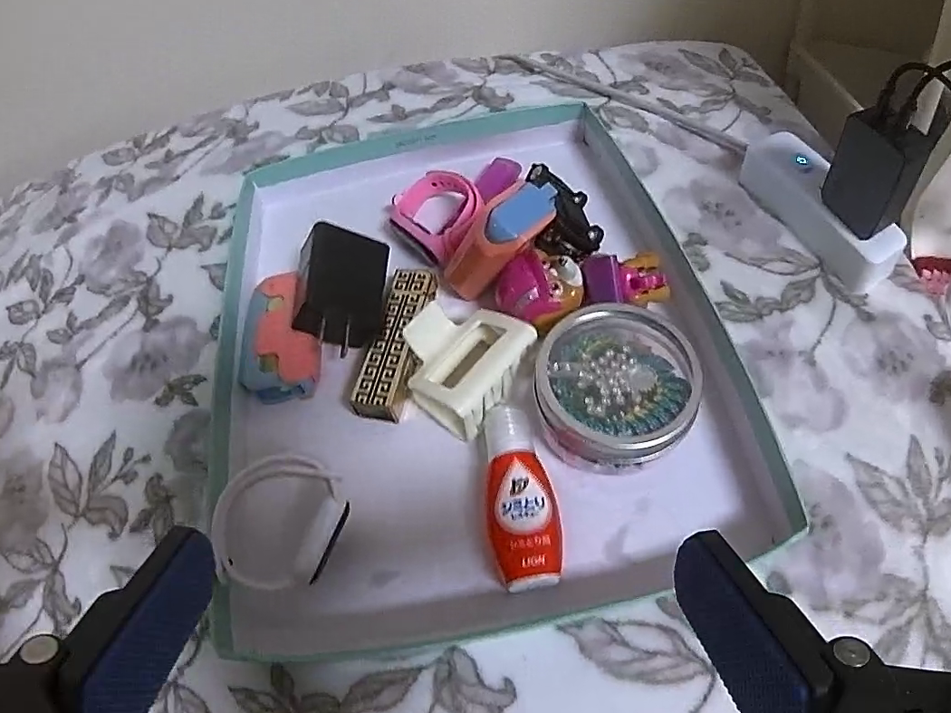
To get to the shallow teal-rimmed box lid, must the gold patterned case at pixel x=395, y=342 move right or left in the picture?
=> right
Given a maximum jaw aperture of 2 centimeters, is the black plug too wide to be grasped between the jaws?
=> yes
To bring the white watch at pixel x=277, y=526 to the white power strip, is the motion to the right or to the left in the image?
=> right
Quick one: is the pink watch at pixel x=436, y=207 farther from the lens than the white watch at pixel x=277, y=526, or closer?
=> farther
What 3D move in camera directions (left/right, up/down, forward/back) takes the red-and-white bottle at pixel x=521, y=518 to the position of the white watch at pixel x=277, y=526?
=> left by 9.1 centimeters, down by 0.5 centimeters, forward by 0.2 centimeters
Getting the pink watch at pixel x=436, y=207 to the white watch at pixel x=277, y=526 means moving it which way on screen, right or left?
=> left
